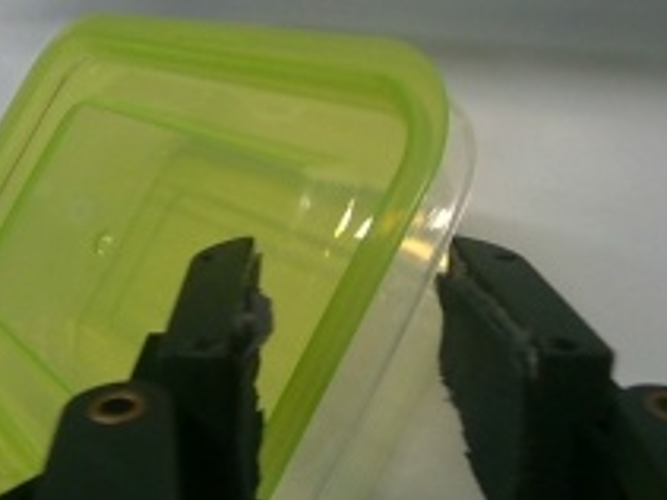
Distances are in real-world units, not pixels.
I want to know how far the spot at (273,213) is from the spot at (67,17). Roughly 0.20 m
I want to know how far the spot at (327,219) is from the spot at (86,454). Roughly 0.12 m
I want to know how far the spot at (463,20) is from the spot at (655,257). Roughly 0.08 m
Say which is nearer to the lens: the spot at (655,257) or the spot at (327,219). The spot at (655,257)
